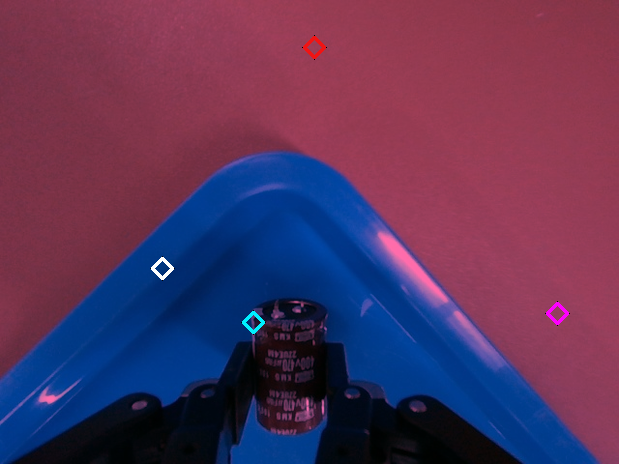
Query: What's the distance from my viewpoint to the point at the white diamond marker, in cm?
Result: 13.4 cm.
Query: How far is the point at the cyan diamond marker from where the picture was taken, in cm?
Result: 14.4 cm.
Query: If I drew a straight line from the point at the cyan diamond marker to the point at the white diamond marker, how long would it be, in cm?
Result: 4.0 cm.
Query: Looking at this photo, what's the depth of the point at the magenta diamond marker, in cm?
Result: 17.7 cm.
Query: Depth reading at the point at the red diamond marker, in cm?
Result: 15.4 cm.
